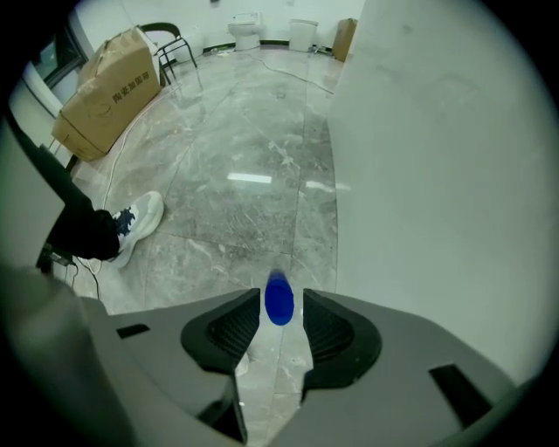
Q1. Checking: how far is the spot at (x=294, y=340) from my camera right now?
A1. Close to 10.1 in.

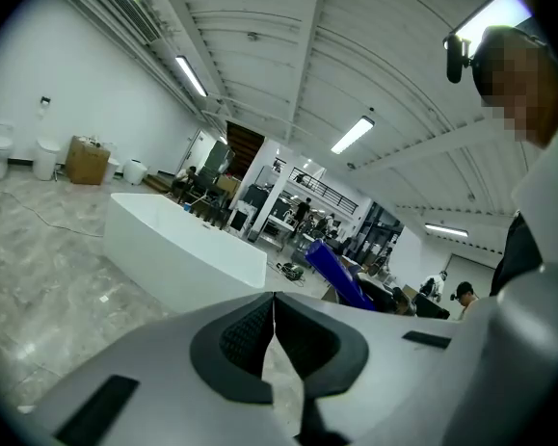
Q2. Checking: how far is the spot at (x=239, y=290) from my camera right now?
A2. Close to 34.7 in.

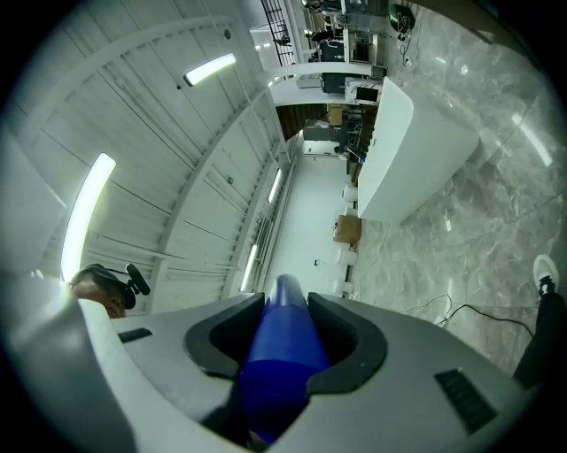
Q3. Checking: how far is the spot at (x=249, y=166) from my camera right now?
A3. Close to 116.1 in.

